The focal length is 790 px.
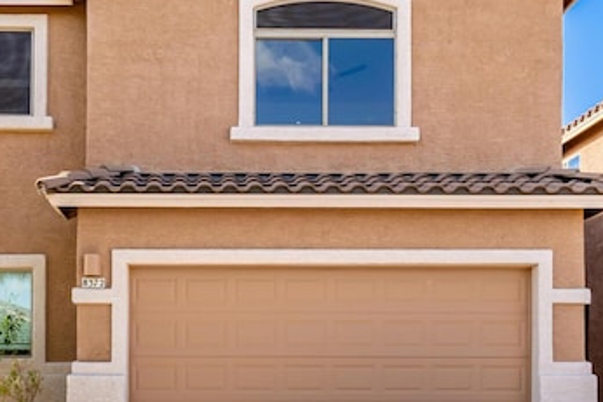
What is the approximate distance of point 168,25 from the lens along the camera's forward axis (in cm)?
1102

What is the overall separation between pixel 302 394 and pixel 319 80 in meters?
4.35

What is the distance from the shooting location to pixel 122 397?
9612mm

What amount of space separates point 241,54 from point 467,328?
4.76m

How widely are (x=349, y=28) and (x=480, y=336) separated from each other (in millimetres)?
4609

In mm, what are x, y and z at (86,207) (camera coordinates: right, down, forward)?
(-2702, 86, 9785)

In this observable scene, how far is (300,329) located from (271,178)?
6.52 ft

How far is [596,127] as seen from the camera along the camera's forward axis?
55.2 feet

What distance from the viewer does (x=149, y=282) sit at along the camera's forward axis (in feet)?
33.1

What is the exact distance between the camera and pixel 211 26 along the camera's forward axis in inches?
436

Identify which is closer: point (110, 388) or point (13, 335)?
point (110, 388)

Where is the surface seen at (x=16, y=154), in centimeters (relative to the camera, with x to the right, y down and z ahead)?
(-422, -70, 1149)

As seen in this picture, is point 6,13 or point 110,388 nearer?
point 110,388

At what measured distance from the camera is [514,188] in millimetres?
10032

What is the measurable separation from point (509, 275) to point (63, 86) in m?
6.87

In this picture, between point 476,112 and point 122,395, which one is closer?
point 122,395

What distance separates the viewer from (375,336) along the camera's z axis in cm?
1033

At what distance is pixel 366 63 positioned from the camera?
11444 mm

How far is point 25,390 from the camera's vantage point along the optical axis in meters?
10.9

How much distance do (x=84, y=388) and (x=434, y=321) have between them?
4.52m

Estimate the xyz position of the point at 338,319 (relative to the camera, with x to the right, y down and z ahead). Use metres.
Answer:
(0.47, 1.53, 10.29)
